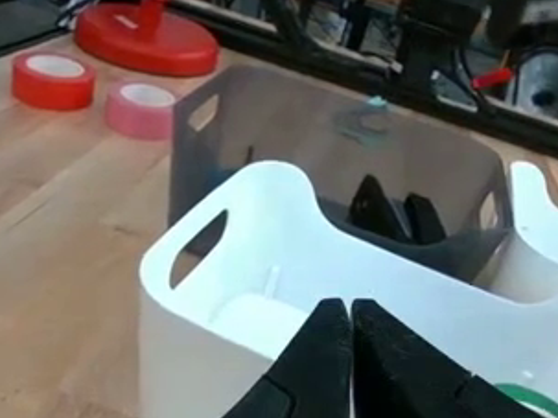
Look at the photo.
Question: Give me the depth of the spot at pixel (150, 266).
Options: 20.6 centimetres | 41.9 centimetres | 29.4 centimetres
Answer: 20.6 centimetres

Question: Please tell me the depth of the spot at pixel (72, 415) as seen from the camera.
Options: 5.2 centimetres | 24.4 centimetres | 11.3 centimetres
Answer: 24.4 centimetres

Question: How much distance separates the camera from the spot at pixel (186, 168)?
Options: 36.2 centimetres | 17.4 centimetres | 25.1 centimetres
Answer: 36.2 centimetres

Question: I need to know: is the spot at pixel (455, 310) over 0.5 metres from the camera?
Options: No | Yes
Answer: No

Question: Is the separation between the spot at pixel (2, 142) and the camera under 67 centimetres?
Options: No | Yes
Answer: Yes

